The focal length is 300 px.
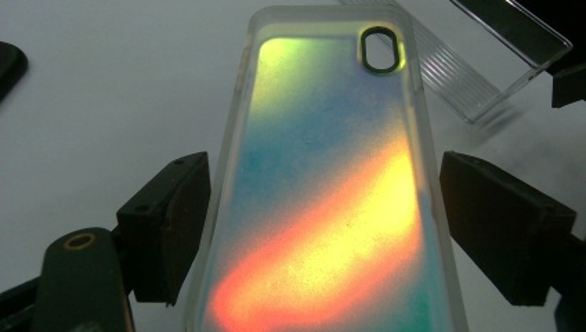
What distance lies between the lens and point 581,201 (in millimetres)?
274

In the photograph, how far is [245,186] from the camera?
0.088 metres

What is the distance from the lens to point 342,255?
78 mm

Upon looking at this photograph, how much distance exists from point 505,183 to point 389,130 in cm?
3.4

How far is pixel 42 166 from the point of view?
0.159m

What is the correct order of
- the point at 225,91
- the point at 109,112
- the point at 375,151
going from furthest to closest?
1. the point at 225,91
2. the point at 109,112
3. the point at 375,151

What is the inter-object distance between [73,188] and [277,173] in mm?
131

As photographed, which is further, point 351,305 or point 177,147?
point 177,147

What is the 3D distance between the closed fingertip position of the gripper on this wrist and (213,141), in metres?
0.108

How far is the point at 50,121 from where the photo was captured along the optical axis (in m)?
0.174

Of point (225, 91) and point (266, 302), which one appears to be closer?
point (266, 302)

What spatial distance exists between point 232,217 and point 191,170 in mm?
18

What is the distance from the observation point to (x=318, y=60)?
0.117 meters

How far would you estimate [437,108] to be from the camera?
289mm

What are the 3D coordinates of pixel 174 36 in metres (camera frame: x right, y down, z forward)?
(-0.094, -0.104, 0.240)

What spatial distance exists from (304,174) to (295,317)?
0.038 m

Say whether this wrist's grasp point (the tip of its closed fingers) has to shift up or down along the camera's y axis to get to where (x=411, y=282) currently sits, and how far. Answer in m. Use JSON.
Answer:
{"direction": "down", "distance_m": 0.022}

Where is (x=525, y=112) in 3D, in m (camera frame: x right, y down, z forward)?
(0.261, -0.059, 0.331)

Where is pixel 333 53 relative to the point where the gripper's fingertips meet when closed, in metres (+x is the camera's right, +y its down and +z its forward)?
(0.006, -0.051, 0.007)

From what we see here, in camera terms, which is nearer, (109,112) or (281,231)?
(281,231)

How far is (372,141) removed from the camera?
0.305 feet

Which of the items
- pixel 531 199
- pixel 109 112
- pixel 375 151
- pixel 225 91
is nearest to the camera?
pixel 531 199

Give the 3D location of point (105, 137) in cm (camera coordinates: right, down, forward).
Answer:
(-11.1, -1.7, 17.8)

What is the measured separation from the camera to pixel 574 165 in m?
0.302

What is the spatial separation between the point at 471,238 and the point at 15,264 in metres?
0.185

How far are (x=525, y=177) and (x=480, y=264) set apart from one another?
0.806 feet

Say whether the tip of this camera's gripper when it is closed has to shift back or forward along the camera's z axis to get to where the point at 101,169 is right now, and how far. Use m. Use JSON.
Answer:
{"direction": "forward", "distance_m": 0.055}
